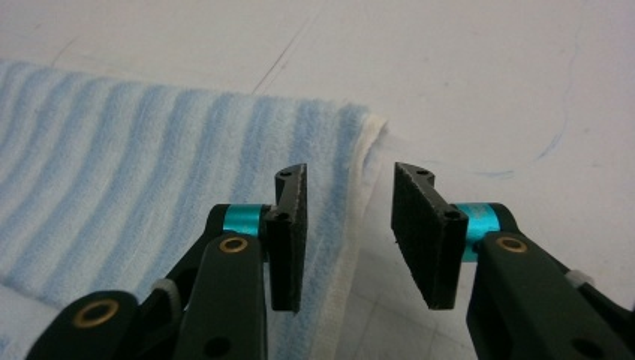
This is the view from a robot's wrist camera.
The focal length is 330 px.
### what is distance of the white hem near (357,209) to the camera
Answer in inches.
4.9

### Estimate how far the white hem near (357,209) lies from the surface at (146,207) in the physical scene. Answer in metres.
0.088

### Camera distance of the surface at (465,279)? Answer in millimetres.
103

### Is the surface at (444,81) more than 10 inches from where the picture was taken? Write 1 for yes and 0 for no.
0

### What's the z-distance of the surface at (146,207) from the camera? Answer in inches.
5.4

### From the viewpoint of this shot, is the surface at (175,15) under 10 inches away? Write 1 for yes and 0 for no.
1

